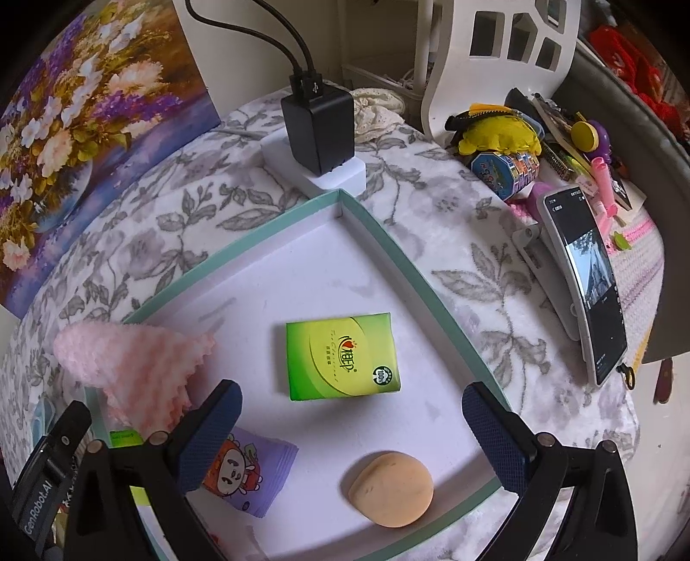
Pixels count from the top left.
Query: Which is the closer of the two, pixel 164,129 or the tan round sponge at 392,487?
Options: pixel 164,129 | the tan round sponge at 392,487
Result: the tan round sponge at 392,487
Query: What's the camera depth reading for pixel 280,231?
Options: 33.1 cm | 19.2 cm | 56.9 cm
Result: 19.2 cm
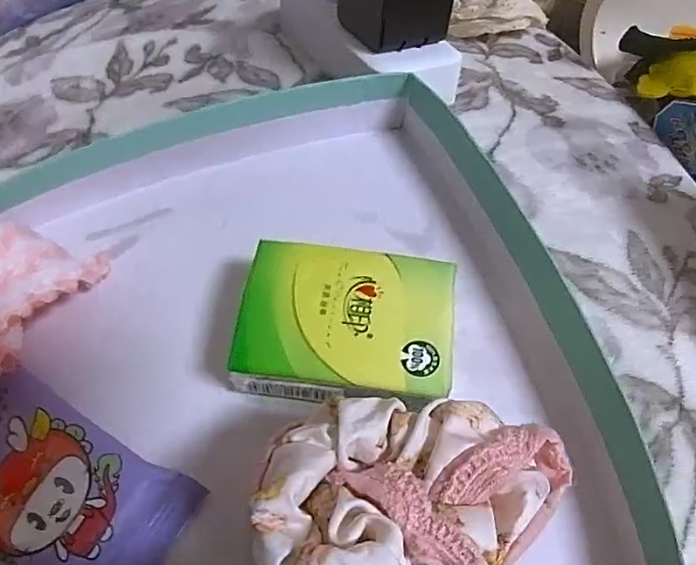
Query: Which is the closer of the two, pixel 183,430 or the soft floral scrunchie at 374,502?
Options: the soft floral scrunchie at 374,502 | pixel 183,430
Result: the soft floral scrunchie at 374,502
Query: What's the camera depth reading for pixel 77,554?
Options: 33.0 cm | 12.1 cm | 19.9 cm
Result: 12.1 cm
